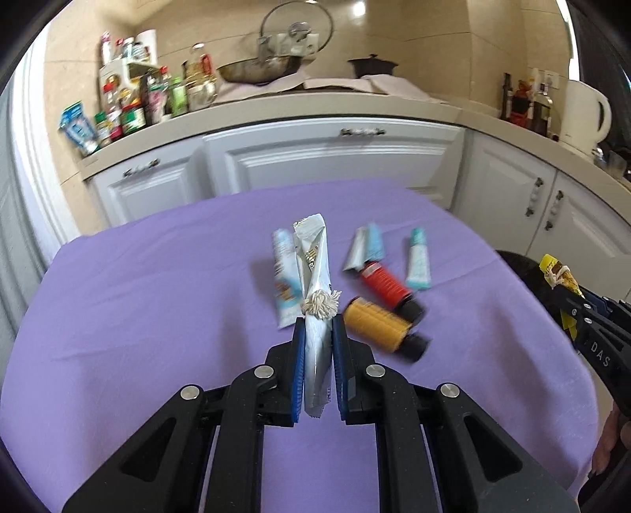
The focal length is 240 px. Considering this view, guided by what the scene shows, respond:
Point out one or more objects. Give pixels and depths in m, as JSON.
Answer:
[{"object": "kitchen cabinets", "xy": [327, 158], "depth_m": 0.580}]

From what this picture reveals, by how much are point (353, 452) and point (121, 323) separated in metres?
0.256

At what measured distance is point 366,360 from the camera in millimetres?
87

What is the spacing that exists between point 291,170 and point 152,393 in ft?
1.838

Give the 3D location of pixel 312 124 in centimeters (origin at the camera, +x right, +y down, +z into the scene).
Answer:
(-1.5, -33.8, 51.4)

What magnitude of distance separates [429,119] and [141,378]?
85.7 cm

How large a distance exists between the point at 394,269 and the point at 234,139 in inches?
18.63

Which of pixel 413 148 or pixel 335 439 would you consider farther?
pixel 413 148

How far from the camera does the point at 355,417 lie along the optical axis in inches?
2.56

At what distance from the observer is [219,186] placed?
1.814 ft

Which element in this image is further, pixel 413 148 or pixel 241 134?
pixel 413 148

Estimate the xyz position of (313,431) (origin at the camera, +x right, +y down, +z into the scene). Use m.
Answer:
(-0.003, 0.109, 0.131)

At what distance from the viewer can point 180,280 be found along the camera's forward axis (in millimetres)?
245

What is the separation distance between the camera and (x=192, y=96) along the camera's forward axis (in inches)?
21.28

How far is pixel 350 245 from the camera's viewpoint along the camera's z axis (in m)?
0.284

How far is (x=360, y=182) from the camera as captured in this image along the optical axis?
434 millimetres

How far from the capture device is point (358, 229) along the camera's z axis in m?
0.305

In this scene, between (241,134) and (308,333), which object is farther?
(241,134)
